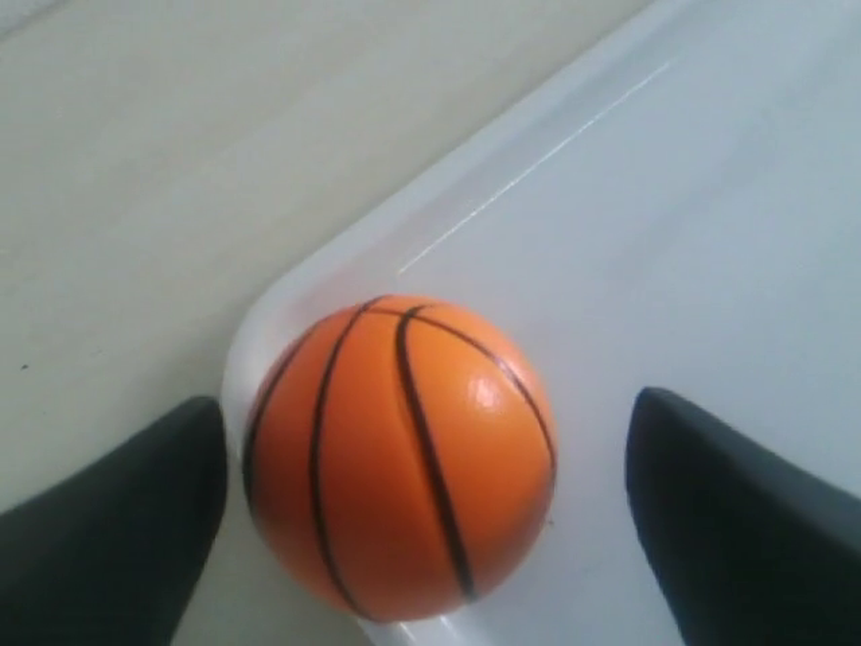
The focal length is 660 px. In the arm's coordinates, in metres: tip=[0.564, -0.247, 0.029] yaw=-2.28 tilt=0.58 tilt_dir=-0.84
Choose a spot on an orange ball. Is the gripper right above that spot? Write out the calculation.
Orange ball: at (401, 459)
Where the gripper would land: (437, 469)
Gap right in the image ≈ -0.007 m
Gap up in the image ≈ 0.002 m
Image right, in the arm's axes = (cos(yaw), sin(yaw)) = (cos(-2.28), sin(-2.28)) = (-0.651, -0.759)
Image up, in the arm's axes = (-sin(yaw), cos(yaw)) = (0.759, -0.651)
Move = gap right × image right + gap up × image up = -0.007 × (-0.651, -0.759) + 0.002 × (0.759, -0.651) = (0.006, 0.004) m
Goal = tip + move = (0.564, -0.247) + (0.006, 0.004) = (0.570, -0.243) m
Length of the move = √(0.006² + 0.004²) = 0.007 m
Lined up (within 0.02 m)? 0.007 < 0.02, so yes
